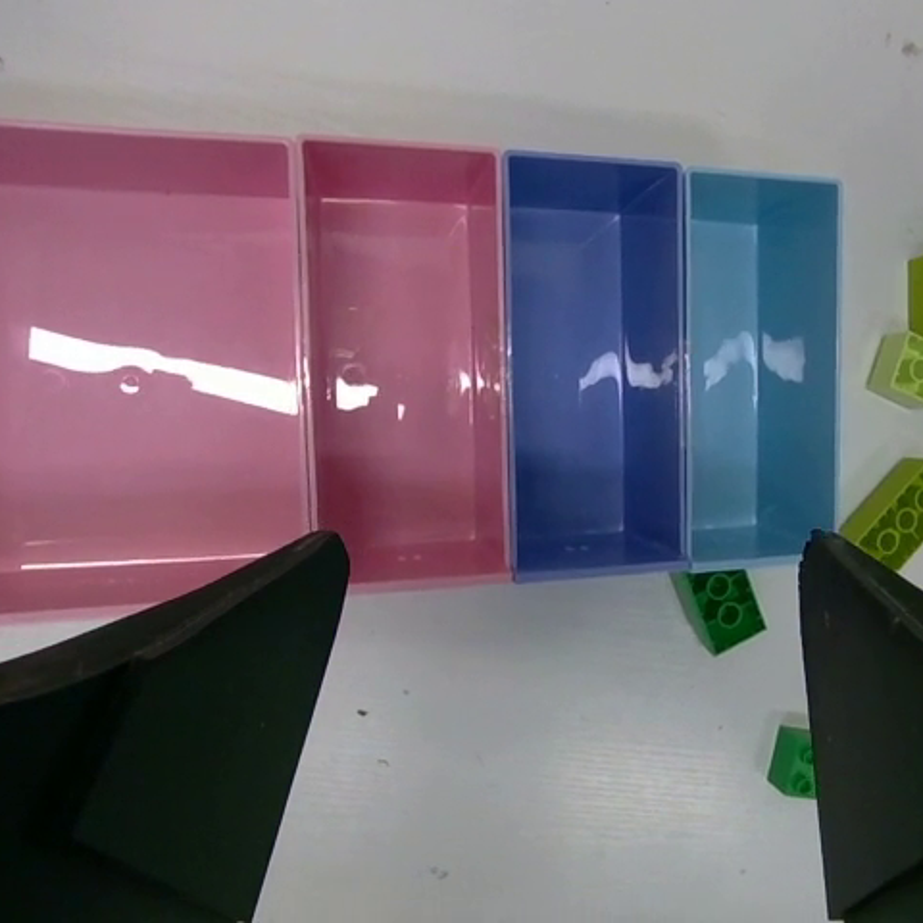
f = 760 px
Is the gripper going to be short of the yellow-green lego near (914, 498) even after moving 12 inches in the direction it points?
No.
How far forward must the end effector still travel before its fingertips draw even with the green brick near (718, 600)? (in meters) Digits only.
0.109
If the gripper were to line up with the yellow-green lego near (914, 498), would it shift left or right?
right
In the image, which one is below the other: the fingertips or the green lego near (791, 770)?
The green lego near (791, 770).
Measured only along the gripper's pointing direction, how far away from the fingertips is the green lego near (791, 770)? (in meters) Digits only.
0.049
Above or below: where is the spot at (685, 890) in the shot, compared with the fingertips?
Below.
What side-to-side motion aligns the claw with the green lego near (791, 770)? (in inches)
4.8 to the right
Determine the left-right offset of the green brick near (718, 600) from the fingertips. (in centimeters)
7.7 to the right
